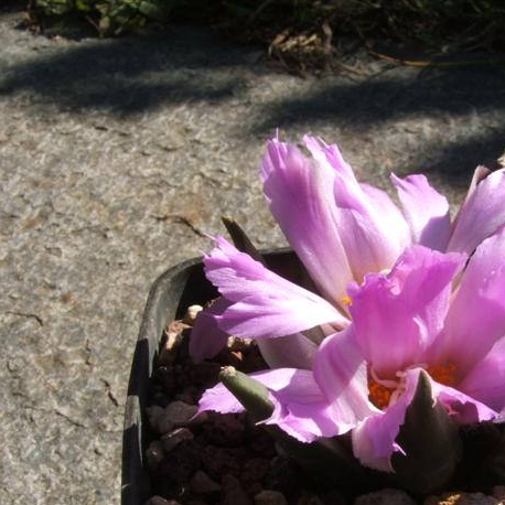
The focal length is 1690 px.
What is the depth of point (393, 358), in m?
0.206
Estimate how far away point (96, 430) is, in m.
0.318
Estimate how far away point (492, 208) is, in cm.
21.8
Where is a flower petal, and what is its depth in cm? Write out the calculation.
Pixel: (305, 215)
Edge pixels: (275, 138), (341, 299)
Size in the image = √((341 - 275)² + (299 - 138)²) = 174 px
Physical size ≈ 2.2 cm
Depth = focal length · physical size / size in the image = 1690 · 2.2 / 174 = 21.4 cm
